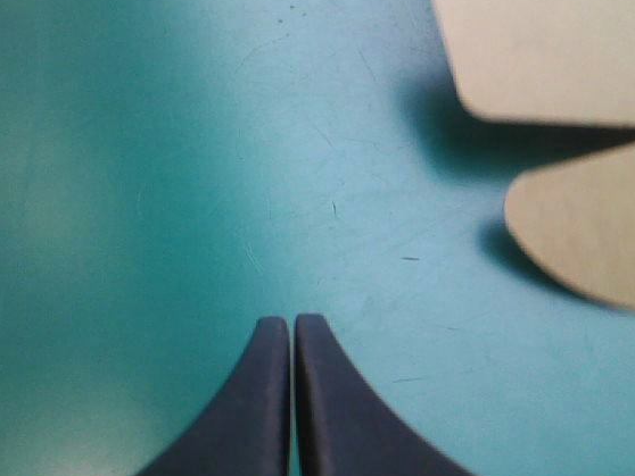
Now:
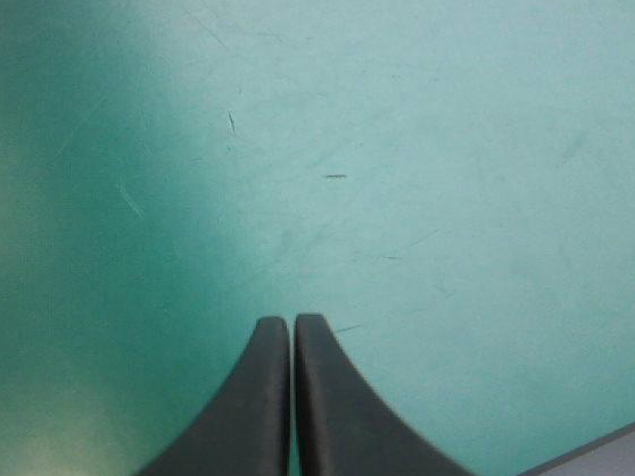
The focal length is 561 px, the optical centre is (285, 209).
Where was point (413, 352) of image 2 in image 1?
[461, 404]
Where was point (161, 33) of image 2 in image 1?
[286, 133]
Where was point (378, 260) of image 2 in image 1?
[439, 329]
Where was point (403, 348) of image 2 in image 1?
[453, 400]
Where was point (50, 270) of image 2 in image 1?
[193, 306]
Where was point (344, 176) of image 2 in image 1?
[418, 260]
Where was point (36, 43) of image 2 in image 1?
[194, 133]
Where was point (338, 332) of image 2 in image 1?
[404, 381]
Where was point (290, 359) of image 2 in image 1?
on the gripper
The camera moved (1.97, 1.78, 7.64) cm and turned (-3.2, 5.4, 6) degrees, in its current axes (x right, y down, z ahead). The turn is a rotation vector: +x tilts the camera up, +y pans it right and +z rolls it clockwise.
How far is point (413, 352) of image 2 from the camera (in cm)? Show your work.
Match in image 1: (461, 404)
Lens distortion: small
With the camera's turn undone = (461, 404) rotated by (3.2, -5.4, -6) degrees = (419, 349)
Shift in x = 419 − 413 = 6 px, too small to triangulate
Depth ≈ 21.0 cm
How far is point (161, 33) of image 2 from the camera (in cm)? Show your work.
Match in image 1: (286, 133)
Lens distortion: small
With the camera's turn undone = (286, 133) rotated by (3.2, -5.4, -6) degrees = (223, 103)
Shift in y = 103 − 33 = 70 px
Pixels from centre = 103 − 209 = -106 px
Depth = (focal length × move down − pixels from centre × move ahead) ÷ shift = (561 × 1.78 − (-106) × 7.64) ÷ 70 = (998.58 − (-809.84)) ÷ 70 = 1808.42 ÷ 70 = 25.8 cm
